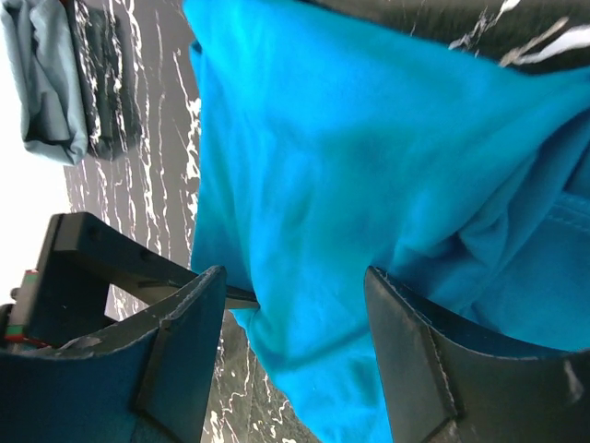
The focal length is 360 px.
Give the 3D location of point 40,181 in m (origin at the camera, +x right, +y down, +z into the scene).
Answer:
(-0.492, -0.084, 0.679)

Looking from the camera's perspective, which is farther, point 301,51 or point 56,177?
point 56,177

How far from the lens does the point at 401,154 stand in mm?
132

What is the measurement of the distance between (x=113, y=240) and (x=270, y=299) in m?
0.090

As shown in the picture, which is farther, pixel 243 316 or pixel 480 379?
pixel 243 316

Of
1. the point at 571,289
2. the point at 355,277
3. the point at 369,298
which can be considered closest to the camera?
the point at 571,289

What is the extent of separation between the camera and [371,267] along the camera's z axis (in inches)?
5.60

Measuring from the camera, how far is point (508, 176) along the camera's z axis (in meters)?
0.107

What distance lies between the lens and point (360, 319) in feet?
0.568

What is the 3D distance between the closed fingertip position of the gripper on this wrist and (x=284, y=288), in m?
0.054

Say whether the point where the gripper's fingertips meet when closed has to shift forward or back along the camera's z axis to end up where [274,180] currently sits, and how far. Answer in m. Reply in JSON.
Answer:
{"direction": "forward", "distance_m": 0.037}

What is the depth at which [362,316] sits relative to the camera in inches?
6.78

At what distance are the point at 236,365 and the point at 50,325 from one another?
0.186 m

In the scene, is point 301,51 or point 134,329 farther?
point 301,51

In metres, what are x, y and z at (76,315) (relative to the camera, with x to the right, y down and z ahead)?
(-0.109, 0.044, 0.175)

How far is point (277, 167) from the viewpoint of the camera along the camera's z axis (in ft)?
0.598

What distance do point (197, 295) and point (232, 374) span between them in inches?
9.86

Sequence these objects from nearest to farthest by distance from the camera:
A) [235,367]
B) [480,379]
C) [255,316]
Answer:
[480,379] → [255,316] → [235,367]

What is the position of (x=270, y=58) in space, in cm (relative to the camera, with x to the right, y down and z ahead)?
(-1.3, -7.6, 16.4)

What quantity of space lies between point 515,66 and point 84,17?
0.460 m

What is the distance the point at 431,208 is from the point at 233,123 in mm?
126

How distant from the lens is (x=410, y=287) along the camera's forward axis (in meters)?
0.135

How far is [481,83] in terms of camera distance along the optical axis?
10.9 centimetres

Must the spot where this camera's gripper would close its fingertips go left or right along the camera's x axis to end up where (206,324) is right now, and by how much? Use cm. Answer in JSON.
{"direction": "left", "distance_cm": 2.8}

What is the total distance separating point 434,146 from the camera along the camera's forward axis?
12.2cm

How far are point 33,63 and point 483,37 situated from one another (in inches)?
20.58

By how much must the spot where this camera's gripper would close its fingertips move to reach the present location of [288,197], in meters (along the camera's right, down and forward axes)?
(-0.004, -0.034, 0.033)
